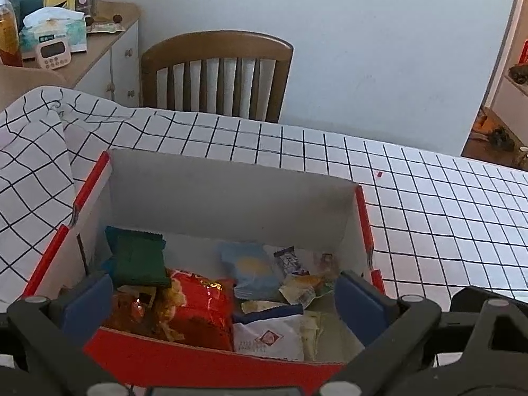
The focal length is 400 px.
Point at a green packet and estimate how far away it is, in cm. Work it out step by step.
Location: (139, 255)
Opposite edges: (110, 257), (164, 256)
Size in pixels = √((164 − 110)² + (257 − 256)²) = 54 px
Actual size ≈ 5.2 cm
Distance from the camera = focal length × actual size ÷ size in pixels = 400 × 5.2 ÷ 54 = 38.5 cm
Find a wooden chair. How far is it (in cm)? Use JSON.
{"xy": [218, 72], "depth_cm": 111.0}
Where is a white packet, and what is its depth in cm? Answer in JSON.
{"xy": [271, 340], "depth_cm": 32.3}
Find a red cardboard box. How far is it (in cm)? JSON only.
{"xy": [229, 184], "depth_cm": 43.0}
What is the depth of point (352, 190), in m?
0.410
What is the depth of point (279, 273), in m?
0.413
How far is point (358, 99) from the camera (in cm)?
132.4
